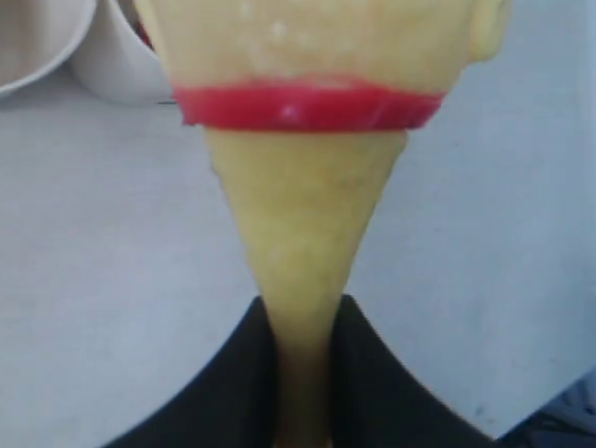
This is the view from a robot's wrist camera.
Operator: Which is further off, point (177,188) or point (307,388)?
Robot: Point (177,188).
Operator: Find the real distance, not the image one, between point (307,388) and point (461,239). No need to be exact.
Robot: Around 52 centimeters.
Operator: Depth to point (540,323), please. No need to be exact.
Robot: Around 71 centimeters.
